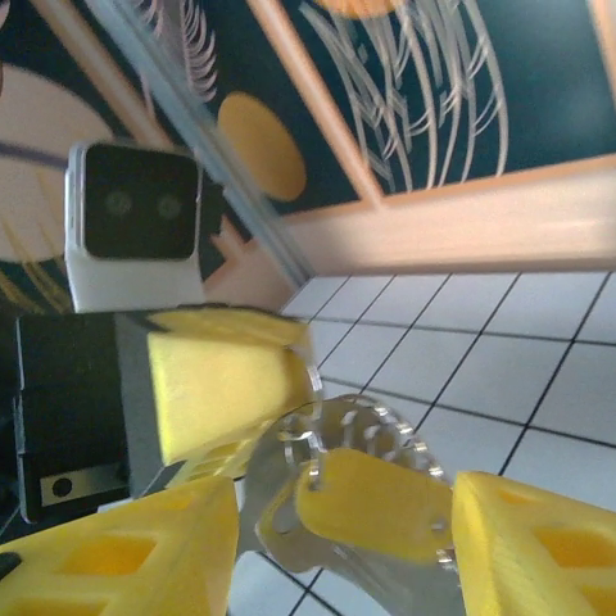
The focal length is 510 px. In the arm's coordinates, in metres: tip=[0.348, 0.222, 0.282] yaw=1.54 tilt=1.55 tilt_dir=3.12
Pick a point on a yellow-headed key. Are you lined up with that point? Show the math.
Yellow-headed key: at (376, 503)
Spot straight below the gripper: (406, 578)
Gap right in the picture ≈ 0.000 m
Gap up in the picture ≈ 0.011 m
Picture right, in the arm's axes = (cos(yaw), sin(yaw)) = (cos(1.54), sin(1.54)) = (0.031, 1.000)
Picture up, in the arm's axes = (-sin(yaw), cos(yaw)) = (-1.000, 0.031)
Move = gap right × picture right + gap up × picture up = 0.000 × (0.031, 1.000) + 0.011 × (-1.000, 0.031) = (-0.011, 0.000) m
Goal = tip + move = (0.348, 0.222) + (-0.011, 0.000) = (0.337, 0.222) m
Length of the move = √((-0.011)² + 0.000²) = 0.011 m
Lined up (within 0.02 m)? 0.011 < 0.02, so yes
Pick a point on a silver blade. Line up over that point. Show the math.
Silver blade: at (272, 542)
Spot straight below the gripper: (406, 578)
Gap right in the picture ≈ -0.024 m
Gap up in the picture ≈ 0.008 m
Picture right, in the arm's axes = (cos(yaw), sin(yaw)) = (cos(1.54), sin(1.54)) = (0.031, 1.000)
Picture up, in the arm's axes = (-sin(yaw), cos(yaw)) = (-1.000, 0.031)
Move = gap right × picture right + gap up × picture up = -0.024 × (0.031, 1.000) + 0.008 × (-1.000, 0.031) = (-0.009, -0.024) m
Goal = tip + move = (0.348, 0.222) + (-0.009, -0.024) = (0.339, 0.198) m
Length of the move = √((-0.009)² + (-0.024)²) = 0.026 m
Lined up before moving (within 0.02 m)? 0.026 ≥ 0.02, so no
